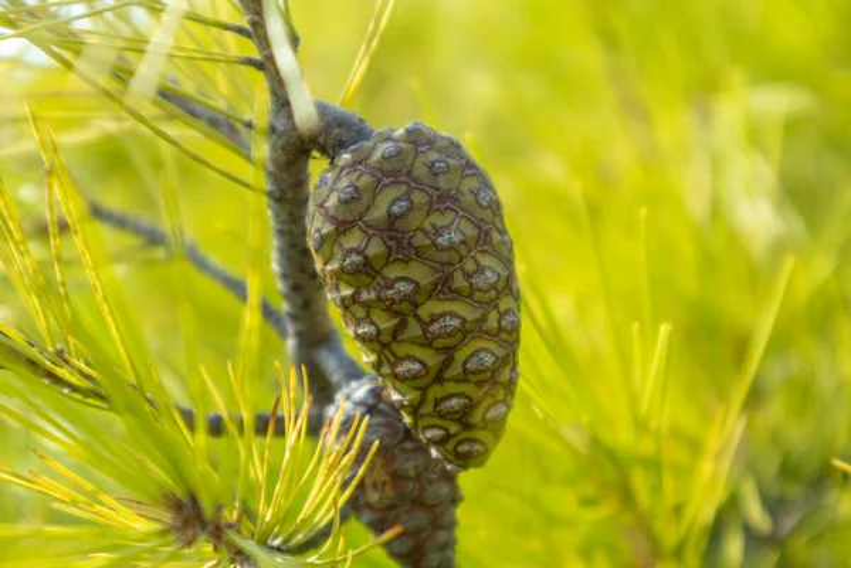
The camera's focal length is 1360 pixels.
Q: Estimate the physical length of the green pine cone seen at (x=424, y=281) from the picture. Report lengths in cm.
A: About 7.4 centimeters.
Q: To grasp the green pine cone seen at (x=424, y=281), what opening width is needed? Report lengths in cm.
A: About 3.9 centimeters.
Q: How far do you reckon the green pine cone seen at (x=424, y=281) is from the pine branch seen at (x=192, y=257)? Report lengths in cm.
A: About 11.3 centimeters.
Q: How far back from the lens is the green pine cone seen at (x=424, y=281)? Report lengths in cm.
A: About 28.7 centimeters.
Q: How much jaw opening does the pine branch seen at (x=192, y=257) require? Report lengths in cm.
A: About 0.5 centimeters.
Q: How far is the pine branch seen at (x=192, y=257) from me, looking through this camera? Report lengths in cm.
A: About 37.9 centimeters.
